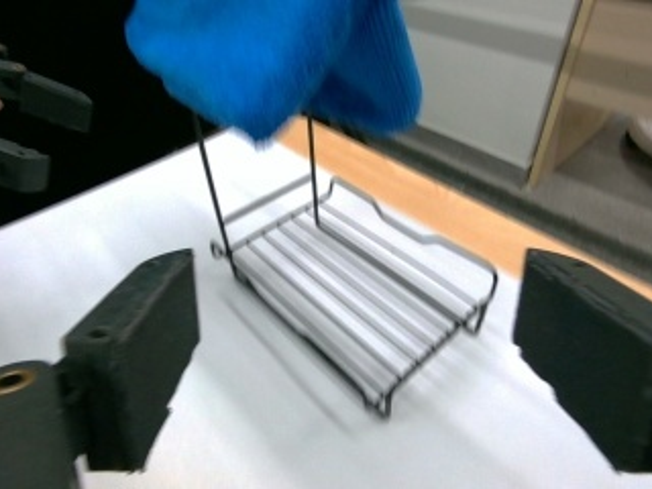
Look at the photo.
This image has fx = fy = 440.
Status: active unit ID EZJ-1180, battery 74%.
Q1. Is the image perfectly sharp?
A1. No, it's somewhat blurry.

Q2. Which of the rack at (365, 294) and the towel at (274, 62) is the camera farther from? Answer in a sentence.
A2. Between the rack at (365, 294) and the towel at (274, 62), the one lying at greater depth is the rack.

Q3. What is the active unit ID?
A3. EZJ-1180

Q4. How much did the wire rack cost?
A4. The photo doesn't show what the rack cost, so I can't tell.

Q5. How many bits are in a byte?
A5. Eight bits.

Q6. the depth at point (600, 247), in feet? Answer in a sentence.
A6. By my estimate, point (600, 247) is 4.2 feet from the camera.

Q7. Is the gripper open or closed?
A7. Open.

Q8. Determine whether point (632, 153) or point (233, 186) is closer to the camera. Answer in a sentence.
A8. Between point (632, 153) and point (233, 186), the one more in the foreground is point (233, 186).

Q9. Checking: how far is point (139, 78) from my camera right now, in feet? Answer in a sentence.
A9. The estimated depth of point (139, 78) from the camera is 4.6 feet.

